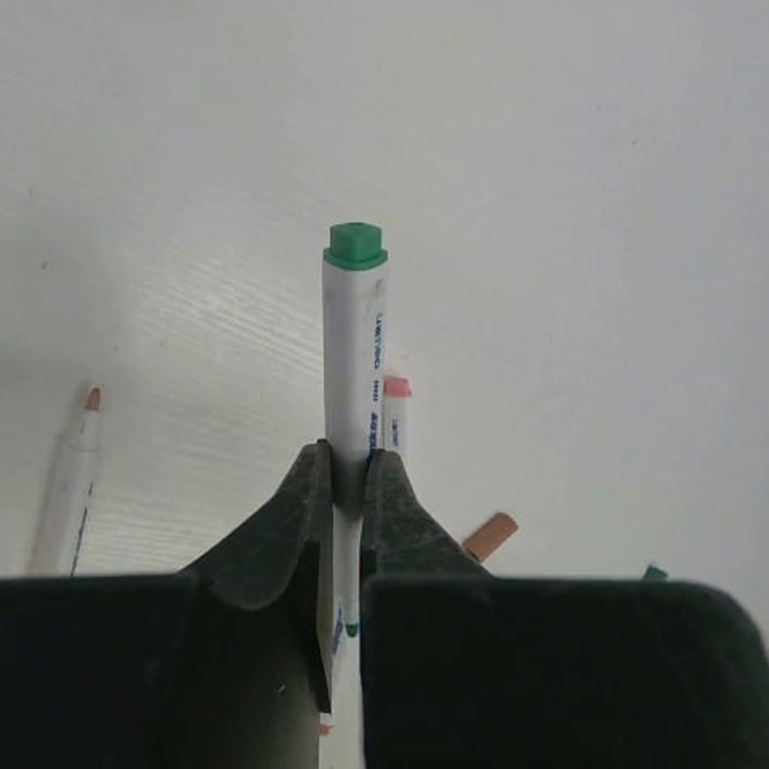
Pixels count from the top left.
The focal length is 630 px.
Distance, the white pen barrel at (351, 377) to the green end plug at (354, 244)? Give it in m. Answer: 0.027 m
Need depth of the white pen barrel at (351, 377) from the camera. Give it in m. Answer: 0.131 m
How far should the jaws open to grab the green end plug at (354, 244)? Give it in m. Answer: 0.011 m
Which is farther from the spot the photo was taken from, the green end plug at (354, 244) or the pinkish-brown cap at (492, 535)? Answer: The pinkish-brown cap
